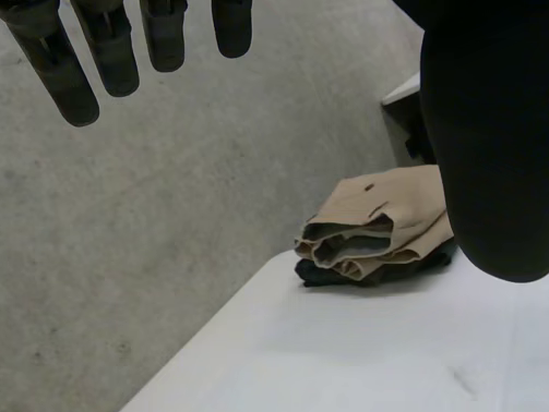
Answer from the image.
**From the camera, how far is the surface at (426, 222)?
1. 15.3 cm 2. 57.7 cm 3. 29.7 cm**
2

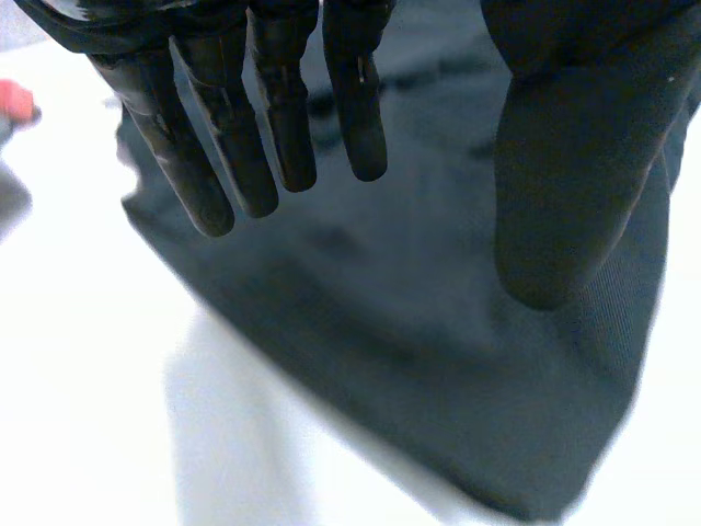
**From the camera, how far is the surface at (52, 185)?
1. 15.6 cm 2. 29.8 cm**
2

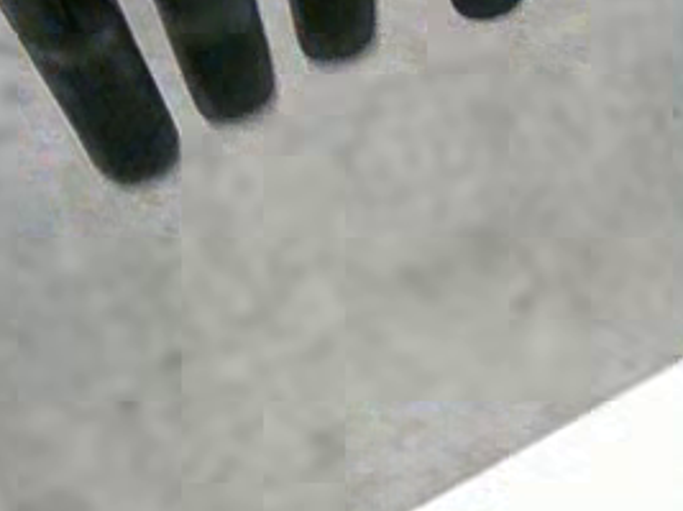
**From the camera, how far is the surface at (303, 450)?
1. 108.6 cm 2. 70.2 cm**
2

